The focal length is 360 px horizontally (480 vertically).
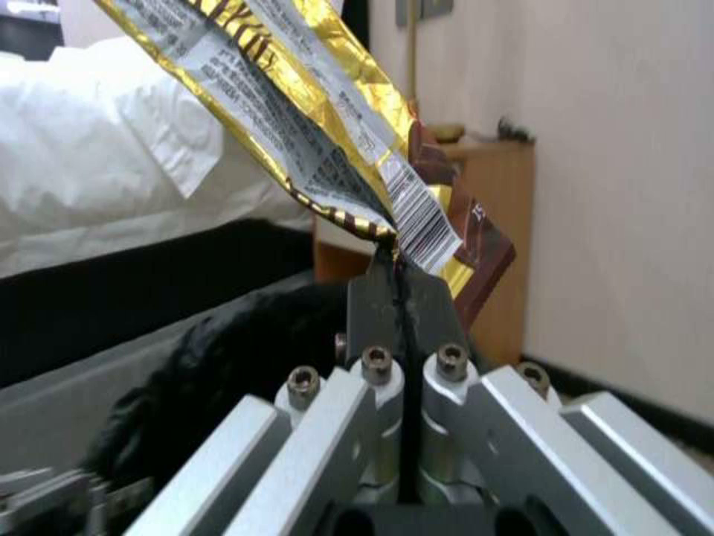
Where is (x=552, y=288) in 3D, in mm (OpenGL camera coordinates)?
(452, -34, -828)

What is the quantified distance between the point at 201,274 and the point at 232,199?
0.16 metres

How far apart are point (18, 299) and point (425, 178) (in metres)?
0.68

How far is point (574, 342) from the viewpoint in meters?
0.81

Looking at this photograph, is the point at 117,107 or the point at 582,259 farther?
the point at 582,259

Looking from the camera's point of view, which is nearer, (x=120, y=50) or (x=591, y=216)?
(x=120, y=50)

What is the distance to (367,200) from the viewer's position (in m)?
0.15

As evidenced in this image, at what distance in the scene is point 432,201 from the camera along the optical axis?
0.521 feet

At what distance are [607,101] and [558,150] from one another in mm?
107

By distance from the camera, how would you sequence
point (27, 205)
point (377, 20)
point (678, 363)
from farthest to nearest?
point (377, 20), point (678, 363), point (27, 205)

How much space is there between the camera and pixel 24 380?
1.896ft

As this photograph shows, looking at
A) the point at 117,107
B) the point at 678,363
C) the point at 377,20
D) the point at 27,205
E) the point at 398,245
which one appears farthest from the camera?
the point at 377,20

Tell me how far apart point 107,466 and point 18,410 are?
20.63 inches

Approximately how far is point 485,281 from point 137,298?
70.4 centimetres

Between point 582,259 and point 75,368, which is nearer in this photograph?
point 75,368

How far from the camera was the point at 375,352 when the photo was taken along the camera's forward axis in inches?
3.81

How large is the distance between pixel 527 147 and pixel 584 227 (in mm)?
180

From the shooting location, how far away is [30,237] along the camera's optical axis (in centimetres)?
53.5

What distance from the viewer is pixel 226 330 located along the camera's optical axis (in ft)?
0.82

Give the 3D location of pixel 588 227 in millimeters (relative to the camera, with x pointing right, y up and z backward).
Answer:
(494, 66, -761)

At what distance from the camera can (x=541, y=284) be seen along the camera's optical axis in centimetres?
84.3

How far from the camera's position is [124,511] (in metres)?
0.19

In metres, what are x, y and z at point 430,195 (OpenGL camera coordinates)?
(0.033, 0.024, -0.159)
